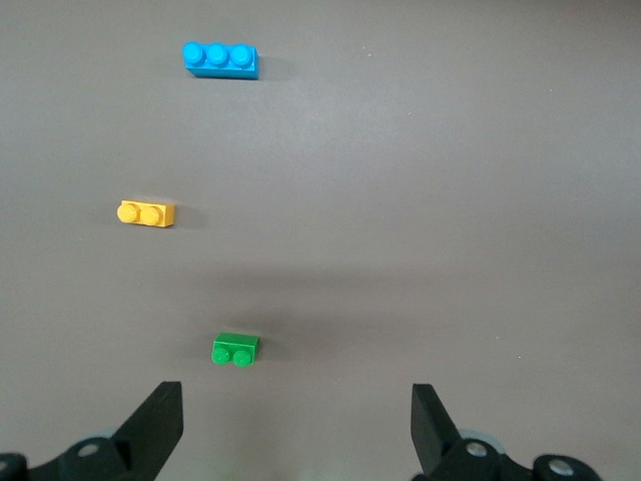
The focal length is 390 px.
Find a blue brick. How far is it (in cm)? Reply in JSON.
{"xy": [221, 59], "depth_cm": 51.3}
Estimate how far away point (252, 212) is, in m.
0.594
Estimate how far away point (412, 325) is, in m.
0.630
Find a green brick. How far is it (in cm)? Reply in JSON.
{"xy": [235, 349], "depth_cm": 58.8}
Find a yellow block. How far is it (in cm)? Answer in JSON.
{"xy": [146, 212], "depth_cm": 54.2}
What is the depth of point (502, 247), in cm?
61.3
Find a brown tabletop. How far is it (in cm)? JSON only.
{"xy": [451, 200], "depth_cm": 60.0}
